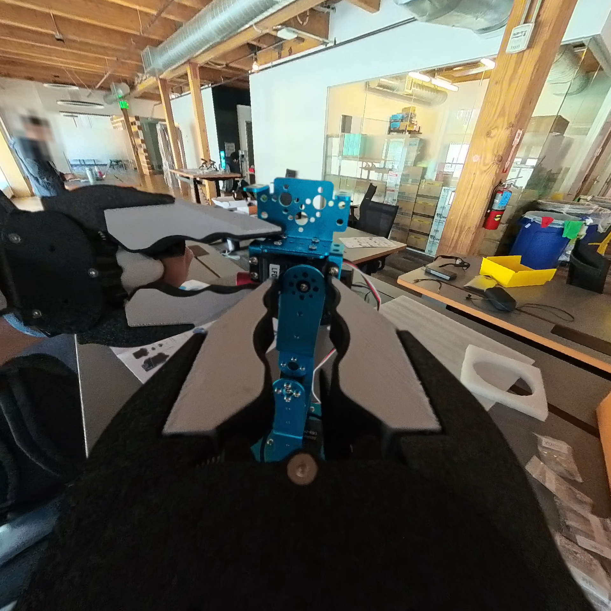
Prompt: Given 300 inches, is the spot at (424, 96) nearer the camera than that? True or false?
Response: true

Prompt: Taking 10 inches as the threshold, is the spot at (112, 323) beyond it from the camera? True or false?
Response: false

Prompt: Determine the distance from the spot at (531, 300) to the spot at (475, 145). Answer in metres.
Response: 1.528 metres

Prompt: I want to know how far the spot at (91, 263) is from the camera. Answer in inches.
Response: 5.8 inches

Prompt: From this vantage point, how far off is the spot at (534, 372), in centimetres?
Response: 46.0 centimetres

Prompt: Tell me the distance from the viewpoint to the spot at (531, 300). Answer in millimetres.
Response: 1281 millimetres

